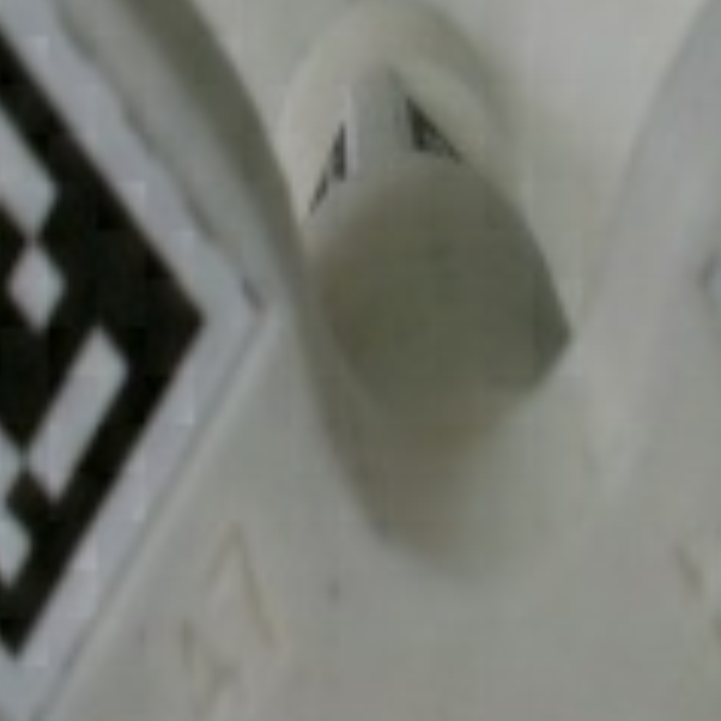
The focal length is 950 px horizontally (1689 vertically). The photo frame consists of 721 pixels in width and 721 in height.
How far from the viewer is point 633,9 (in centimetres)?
16.8

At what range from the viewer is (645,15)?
16.8 centimetres

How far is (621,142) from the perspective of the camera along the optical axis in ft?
0.57

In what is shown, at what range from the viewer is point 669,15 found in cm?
16.8

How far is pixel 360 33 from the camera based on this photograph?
163 millimetres

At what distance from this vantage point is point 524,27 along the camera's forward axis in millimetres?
167

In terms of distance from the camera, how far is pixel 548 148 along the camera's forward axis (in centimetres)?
17.2

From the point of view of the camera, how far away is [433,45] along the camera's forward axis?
0.544ft

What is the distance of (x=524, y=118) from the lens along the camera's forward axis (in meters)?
0.17
